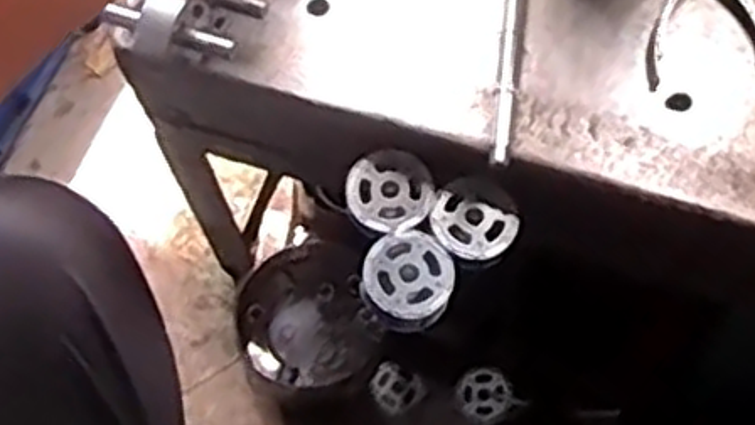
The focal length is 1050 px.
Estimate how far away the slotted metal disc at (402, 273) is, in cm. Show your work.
Edges: (408, 231), (407, 329)
Actual size ≈ 5.7 cm
Apparent size = √((408 − 407)² + (329 − 231)²) = 98 px
Depth = focal length × actual size / apparent size = 1050 × 5.7 / 98 = 61.1 cm
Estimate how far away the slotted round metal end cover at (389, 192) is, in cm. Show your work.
Edges: (344, 191), (435, 191)
Actual size ≈ 5.5 cm
Apparent size = 435 − 344 = 91 px
Depth = focal length × actual size / apparent size = 1050 × 5.5 / 91 = 63.5 cm
